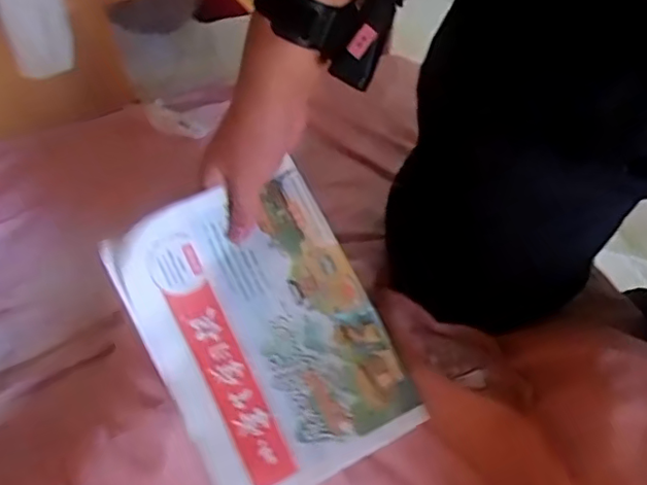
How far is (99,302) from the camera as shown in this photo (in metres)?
0.658

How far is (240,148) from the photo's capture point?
50.4 centimetres

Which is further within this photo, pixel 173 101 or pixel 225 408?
pixel 173 101

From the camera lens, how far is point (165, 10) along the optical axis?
0.830 metres

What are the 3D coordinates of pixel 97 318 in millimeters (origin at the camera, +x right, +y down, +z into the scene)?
(-245, 83, 653)

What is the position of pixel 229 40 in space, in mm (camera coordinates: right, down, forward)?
(-144, -308, 923)

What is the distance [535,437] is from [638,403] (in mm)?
87

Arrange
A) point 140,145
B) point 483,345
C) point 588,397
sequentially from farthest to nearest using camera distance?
point 140,145 > point 483,345 > point 588,397

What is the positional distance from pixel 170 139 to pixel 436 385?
0.440 metres

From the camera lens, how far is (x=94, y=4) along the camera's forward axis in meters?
0.664

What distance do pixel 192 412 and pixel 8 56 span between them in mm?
424

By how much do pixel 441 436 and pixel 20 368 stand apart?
443 millimetres

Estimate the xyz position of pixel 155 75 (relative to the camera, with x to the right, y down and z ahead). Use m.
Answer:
(-0.240, -0.238, 0.866)

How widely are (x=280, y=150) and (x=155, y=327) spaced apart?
190mm

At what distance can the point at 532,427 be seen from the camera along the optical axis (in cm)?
48.9

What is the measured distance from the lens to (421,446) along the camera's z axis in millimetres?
506

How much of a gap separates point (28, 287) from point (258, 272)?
0.300 m

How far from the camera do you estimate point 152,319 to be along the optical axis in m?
0.524

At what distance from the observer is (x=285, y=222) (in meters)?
0.540

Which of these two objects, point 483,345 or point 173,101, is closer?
point 483,345

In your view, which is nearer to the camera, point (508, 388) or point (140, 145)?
point (508, 388)

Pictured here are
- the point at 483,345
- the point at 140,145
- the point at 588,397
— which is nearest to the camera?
the point at 588,397

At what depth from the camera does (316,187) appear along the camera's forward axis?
0.734m
